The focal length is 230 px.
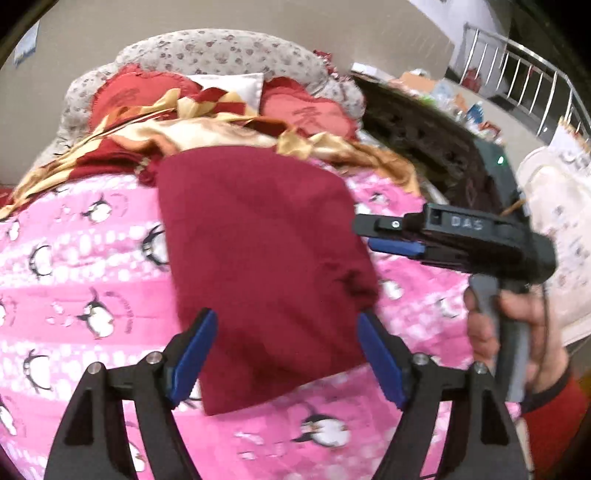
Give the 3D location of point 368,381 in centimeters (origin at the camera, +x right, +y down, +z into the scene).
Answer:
(8.6, 13.4, 19.7)

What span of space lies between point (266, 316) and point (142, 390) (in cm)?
12.0

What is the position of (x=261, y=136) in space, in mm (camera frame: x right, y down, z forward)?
(-43, -208, 368)

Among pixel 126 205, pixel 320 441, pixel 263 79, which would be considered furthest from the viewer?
pixel 263 79

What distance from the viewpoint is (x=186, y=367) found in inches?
2.90

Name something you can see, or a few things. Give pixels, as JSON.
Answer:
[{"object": "pink penguin blanket", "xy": [81, 259]}, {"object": "dark red garment", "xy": [259, 266]}]

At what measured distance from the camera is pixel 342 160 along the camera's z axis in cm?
49.1

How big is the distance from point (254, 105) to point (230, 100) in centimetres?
31.3

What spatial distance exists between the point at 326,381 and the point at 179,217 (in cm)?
20.5

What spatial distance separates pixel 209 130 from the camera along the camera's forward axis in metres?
0.293

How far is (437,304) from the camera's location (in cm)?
29.1

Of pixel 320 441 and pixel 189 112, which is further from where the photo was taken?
pixel 189 112

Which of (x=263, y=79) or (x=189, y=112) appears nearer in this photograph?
(x=189, y=112)

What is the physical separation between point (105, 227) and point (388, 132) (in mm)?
1259

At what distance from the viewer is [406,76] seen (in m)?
1.025

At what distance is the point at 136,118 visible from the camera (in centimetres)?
33.7

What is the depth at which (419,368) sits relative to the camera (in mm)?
65

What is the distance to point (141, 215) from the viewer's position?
22.4 cm
